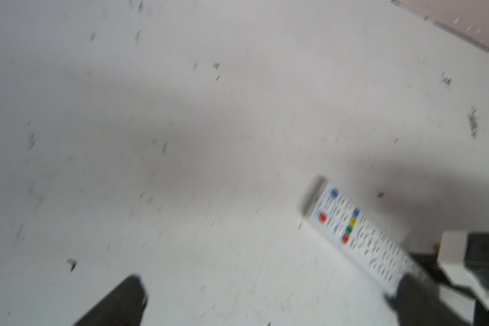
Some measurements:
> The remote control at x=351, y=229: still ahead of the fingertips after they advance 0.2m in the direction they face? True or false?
false
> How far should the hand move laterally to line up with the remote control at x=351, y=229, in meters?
0.095m to the right
